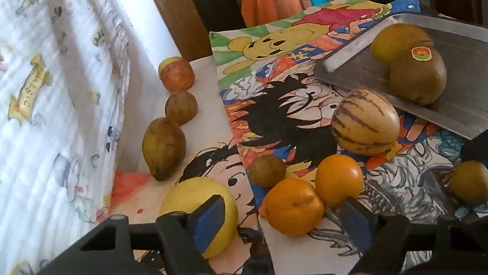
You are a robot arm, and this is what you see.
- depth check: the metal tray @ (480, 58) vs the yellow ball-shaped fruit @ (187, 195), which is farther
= metal tray
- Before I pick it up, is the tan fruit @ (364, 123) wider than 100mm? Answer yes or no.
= No
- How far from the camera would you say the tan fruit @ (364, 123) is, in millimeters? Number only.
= 181
